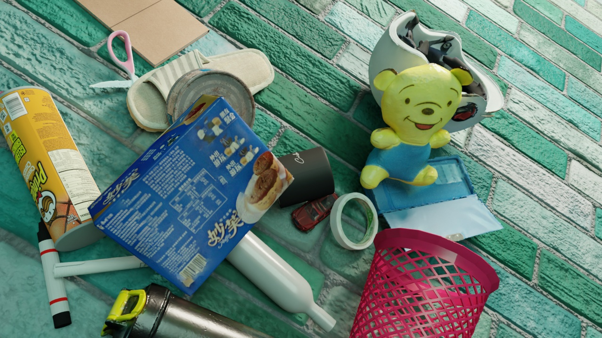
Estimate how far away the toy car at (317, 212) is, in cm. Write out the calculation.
Edges: (294, 225), (338, 197)
True size ≈ 8.5 cm
Size in the image = sqrt((338 - 294)^2 + (225 - 197)^2) = 52 px
Focal length ≈ 430 px
Distance from the camera = focal length * true size / size in the image = 430 * 8.5 / 52 = 70.3 cm
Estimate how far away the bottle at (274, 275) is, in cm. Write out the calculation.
Edges: (237, 244), (332, 328)
True size ≈ 18.1 cm
Size in the image = sqrt((332 - 237)^2 + (328 - 244)^2) = 127 px
Distance from the camera = focal length * true size / size in the image = 430 * 18.1 / 127 = 61.3 cm
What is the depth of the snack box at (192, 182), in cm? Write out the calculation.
Edges: (134, 255), (255, 134)
True size ≈ 21.8 cm
Size in the image = sqrt((255 - 134)^2 + (255 - 134)^2) = 171 px
Distance from the camera = focal length * true size / size in the image = 430 * 21.8 / 171 = 54.8 cm
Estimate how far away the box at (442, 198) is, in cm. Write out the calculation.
Edges: (376, 211), (467, 170)
True size ≈ 18.0 cm
Size in the image = sqrt((467 - 376)^2 + (211 - 170)^2) = 100 px
Distance from the camera = focal length * true size / size in the image = 430 * 18.0 / 100 = 77.4 cm
